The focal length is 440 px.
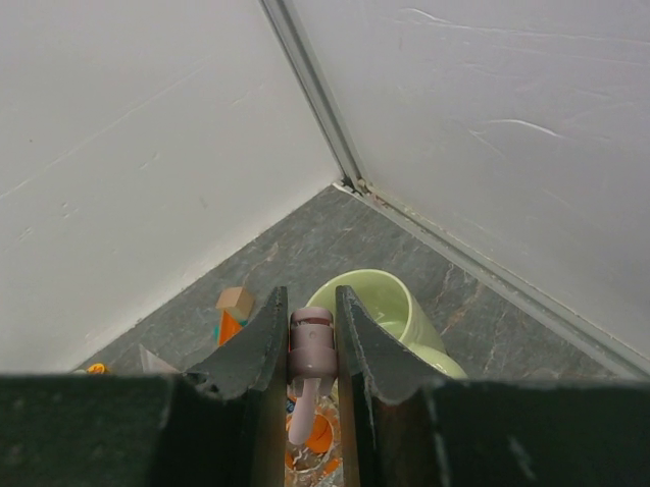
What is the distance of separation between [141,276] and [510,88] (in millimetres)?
536

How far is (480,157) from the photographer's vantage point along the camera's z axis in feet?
1.312

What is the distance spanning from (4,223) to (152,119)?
0.220 metres

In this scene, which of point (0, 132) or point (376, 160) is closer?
point (0, 132)

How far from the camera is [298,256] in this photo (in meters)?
0.587

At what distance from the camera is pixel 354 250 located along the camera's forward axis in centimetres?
54.9

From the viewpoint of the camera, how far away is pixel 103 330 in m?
0.644

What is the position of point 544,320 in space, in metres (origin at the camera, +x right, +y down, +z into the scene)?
(0.191, 0.067, 0.385)

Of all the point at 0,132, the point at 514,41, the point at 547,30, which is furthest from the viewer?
the point at 0,132

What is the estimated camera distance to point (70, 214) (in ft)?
1.834

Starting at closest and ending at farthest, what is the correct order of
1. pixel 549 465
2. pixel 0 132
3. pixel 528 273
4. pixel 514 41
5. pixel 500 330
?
pixel 549 465
pixel 514 41
pixel 500 330
pixel 528 273
pixel 0 132

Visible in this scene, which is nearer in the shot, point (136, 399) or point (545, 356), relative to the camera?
point (136, 399)

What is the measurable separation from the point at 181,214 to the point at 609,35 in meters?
0.532

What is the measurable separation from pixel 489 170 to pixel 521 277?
0.456 ft

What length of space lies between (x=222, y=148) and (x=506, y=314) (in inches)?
16.48

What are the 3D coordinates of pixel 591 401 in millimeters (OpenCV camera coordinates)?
(20, 12, 33)

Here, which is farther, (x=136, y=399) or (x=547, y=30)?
(x=547, y=30)

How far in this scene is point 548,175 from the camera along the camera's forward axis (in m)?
0.337

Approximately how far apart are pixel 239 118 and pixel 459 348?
1.348 feet

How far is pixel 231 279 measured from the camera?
2.005 ft

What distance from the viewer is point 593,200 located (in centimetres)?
31.3

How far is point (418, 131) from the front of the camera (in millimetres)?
471

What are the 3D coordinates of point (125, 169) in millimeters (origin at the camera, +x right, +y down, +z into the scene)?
(-259, -96, 565)
